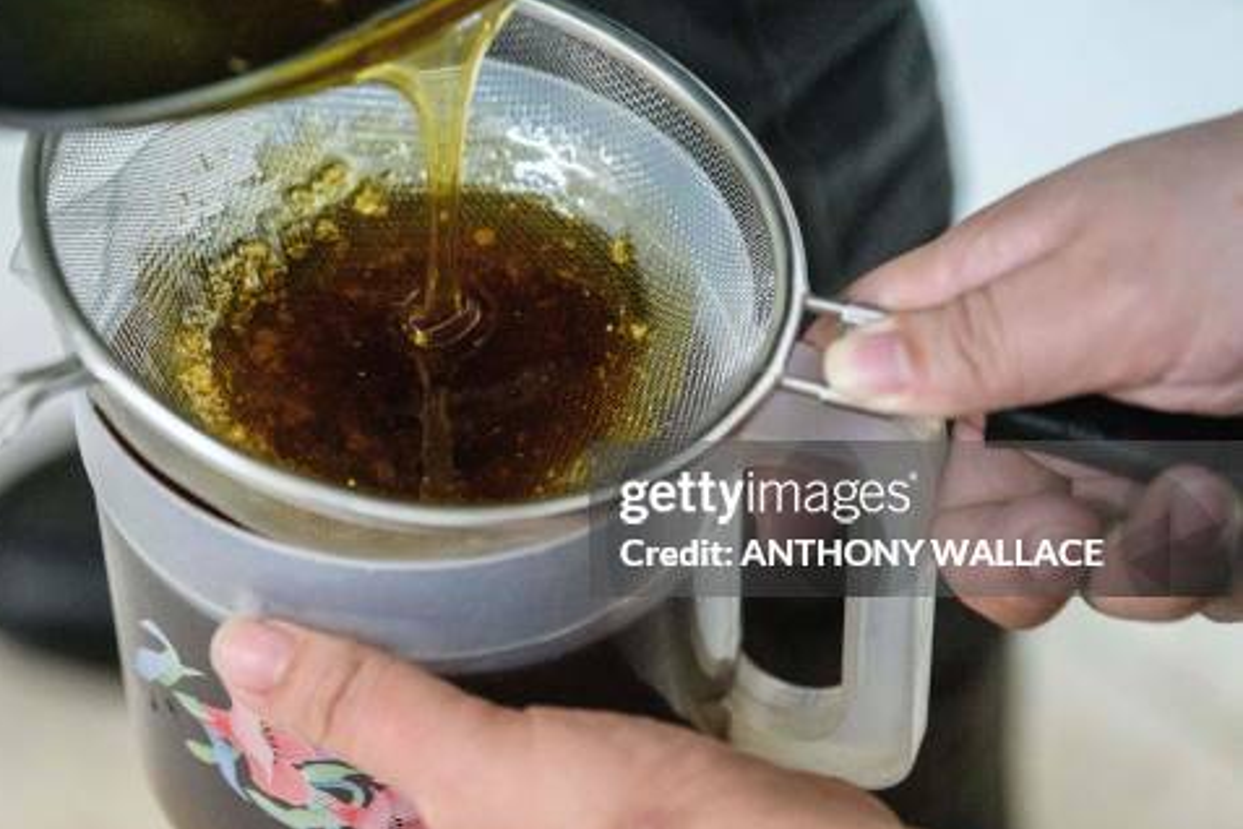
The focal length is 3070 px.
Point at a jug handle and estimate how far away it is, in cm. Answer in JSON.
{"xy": [869, 660], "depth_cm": 65.1}
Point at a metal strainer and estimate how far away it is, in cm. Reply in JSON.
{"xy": [522, 136], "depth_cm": 69.9}
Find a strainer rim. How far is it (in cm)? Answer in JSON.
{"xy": [449, 514], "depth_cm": 58.7}
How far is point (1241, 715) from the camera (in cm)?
82.7
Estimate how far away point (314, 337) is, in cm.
65.8
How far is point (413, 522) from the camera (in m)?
0.587
